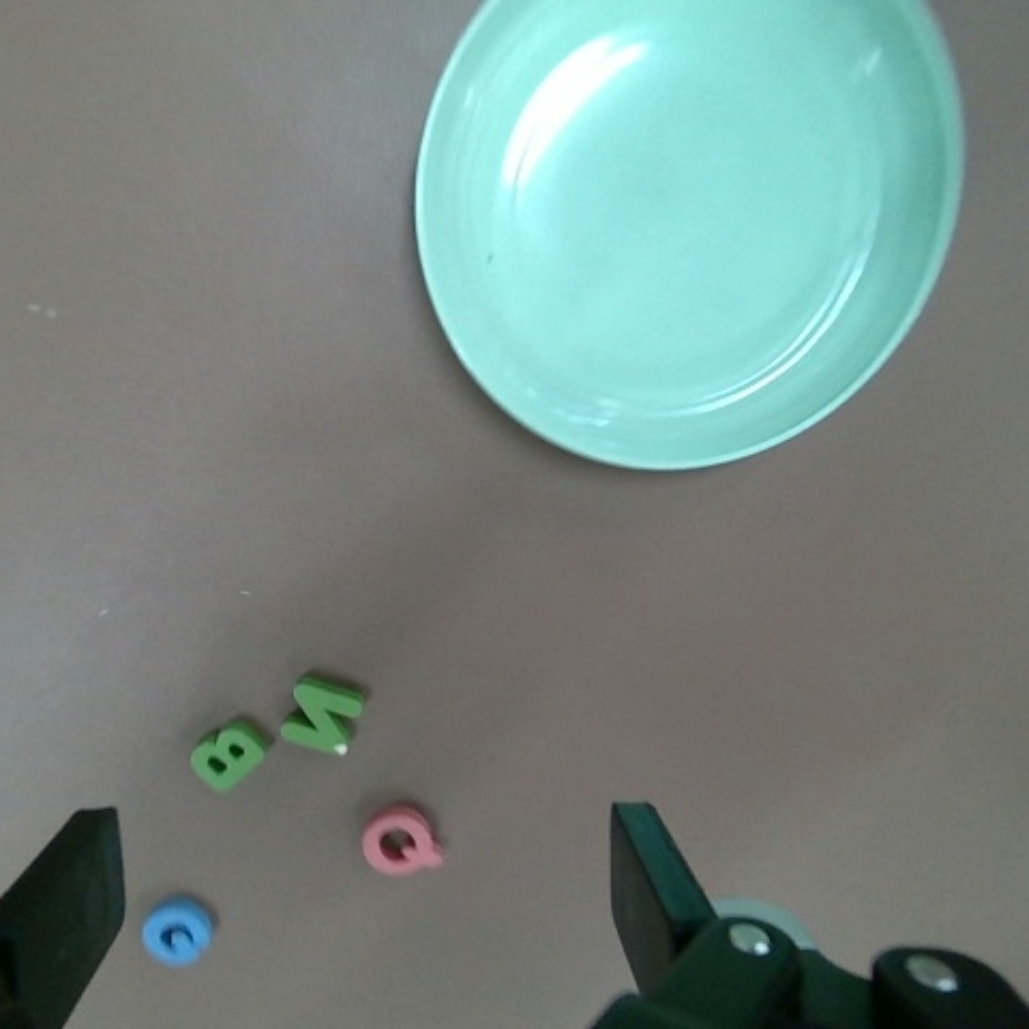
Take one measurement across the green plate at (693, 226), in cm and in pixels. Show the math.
Actual span ≈ 19.8 cm
Opposite edges: (416, 235), (950, 235)
Span in pixels = 950 − 416 = 534 px
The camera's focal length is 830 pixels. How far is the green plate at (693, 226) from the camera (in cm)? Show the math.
Distance from the camera = focal length × actual span ÷ span in pixels = 830 × 19.8 ÷ 534 = 30.8 cm
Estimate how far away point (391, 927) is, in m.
0.414
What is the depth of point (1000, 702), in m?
0.382
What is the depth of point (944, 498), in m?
0.357
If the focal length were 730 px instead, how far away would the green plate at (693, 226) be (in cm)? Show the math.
Distance from the camera = focal length × actual span ÷ span in pixels = 730 × 19.8 ÷ 534 = 27.1 cm
